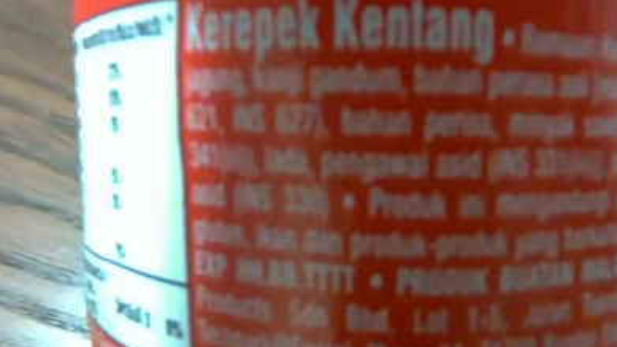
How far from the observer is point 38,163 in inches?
4.75

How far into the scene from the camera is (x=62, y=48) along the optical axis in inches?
4.70

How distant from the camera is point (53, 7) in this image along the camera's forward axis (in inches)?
4.67

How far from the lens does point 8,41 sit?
11.9 centimetres

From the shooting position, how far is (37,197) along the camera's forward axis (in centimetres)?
12.1

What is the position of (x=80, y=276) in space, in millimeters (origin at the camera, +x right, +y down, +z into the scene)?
(-51, 23, 122)

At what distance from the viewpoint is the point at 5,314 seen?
0.403 feet

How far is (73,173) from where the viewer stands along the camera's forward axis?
0.121 metres

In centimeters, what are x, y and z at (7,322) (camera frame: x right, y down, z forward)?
(-6.7, 3.4, 12.3)

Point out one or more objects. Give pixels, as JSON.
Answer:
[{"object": "red Kerepek Kentang can", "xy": [395, 194]}]

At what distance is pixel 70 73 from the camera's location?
12.0 cm
